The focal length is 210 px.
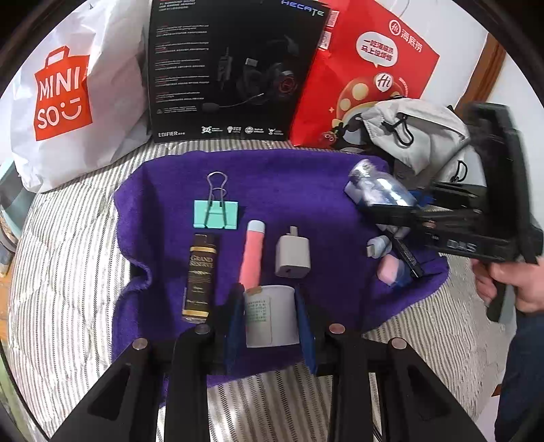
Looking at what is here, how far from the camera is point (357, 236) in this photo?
0.23 metres

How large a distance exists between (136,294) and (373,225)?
0.872 ft

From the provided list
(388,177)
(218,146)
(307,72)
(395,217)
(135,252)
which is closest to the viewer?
(135,252)

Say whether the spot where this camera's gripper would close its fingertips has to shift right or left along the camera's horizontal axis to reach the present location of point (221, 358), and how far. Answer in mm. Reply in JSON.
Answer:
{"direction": "left", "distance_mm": 17}

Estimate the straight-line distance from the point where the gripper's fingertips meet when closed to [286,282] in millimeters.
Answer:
57

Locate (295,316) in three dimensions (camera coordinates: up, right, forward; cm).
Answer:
(-4.3, 1.4, 10.4)

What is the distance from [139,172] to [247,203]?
122 millimetres

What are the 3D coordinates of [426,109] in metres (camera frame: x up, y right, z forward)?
(0.174, 0.217, 0.184)

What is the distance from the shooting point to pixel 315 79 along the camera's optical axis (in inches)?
8.64

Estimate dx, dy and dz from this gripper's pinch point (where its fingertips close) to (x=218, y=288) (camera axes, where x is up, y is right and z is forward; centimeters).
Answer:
(-0.9, -4.2, 3.8)

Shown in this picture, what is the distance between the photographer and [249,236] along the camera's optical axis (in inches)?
7.45

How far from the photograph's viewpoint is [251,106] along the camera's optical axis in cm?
24.9

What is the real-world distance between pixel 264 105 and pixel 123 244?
9.77 inches

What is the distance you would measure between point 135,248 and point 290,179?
0.19 m

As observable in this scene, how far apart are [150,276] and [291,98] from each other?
28.0 centimetres

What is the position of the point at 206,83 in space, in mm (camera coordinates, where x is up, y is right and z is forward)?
(192, -78, 204)

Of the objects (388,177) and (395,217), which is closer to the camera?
(395,217)

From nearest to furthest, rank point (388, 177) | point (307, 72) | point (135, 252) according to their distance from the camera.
point (135, 252)
point (388, 177)
point (307, 72)

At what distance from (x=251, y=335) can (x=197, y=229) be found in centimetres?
12.6

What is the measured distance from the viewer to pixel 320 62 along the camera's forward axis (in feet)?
0.64

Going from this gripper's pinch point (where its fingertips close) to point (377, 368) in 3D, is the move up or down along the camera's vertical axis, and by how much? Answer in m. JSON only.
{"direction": "down", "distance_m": 0.018}

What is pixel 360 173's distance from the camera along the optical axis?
0.18 m

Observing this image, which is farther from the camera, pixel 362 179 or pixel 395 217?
pixel 362 179

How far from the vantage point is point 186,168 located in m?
0.20

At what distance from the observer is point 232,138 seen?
0.29 m

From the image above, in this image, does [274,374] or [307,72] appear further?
[307,72]

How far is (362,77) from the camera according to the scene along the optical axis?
20.6cm
